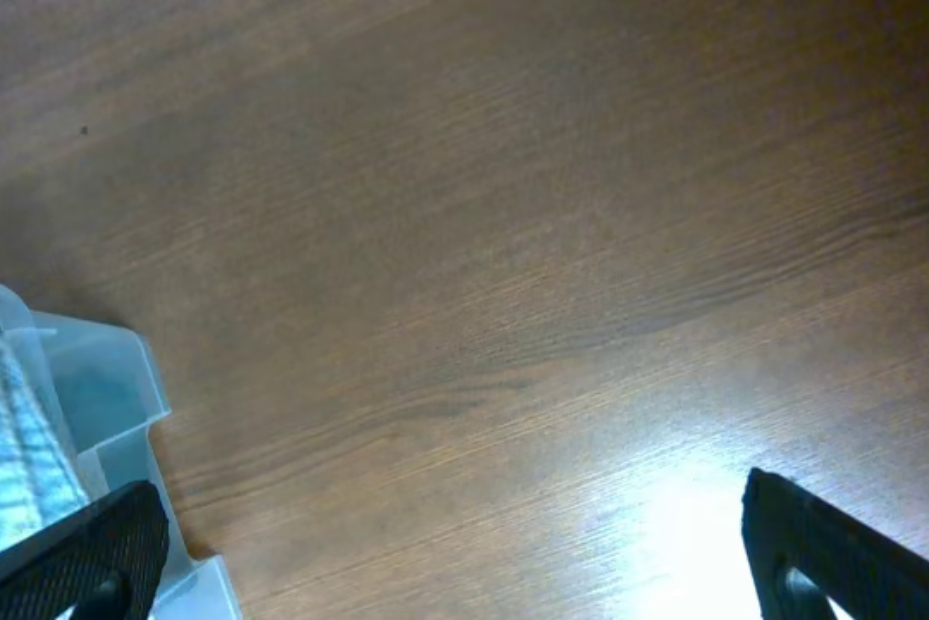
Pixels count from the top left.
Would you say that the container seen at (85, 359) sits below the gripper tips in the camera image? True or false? false
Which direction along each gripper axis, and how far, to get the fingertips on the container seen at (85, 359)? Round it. 0.19 m to the left; 0.08 m down; 0.19 m forward
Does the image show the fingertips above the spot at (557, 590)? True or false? true
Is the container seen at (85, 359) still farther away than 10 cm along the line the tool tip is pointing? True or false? true
